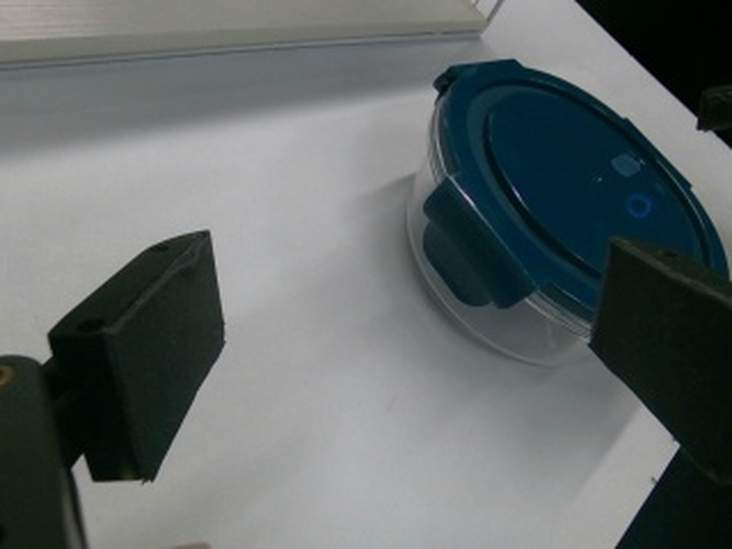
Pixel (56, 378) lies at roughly seven centimetres from the camera.
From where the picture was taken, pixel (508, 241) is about seventeen centimetres away.
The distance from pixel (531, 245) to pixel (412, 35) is twenty-four centimetres.
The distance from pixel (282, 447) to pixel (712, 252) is twenty centimetres.
